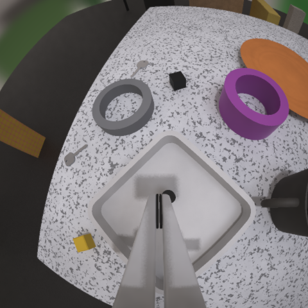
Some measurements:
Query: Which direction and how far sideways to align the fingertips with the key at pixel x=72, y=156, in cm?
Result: Left 14.9 cm.
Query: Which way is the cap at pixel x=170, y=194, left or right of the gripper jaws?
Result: Right.
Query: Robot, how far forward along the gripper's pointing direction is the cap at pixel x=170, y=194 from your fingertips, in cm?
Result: Approximately 3.4 cm.
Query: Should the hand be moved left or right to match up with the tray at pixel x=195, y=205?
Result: Right.
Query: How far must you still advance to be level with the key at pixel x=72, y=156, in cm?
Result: Approximately 11.3 cm.
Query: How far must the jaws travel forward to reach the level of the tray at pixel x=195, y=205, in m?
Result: Approximately 0.039 m.
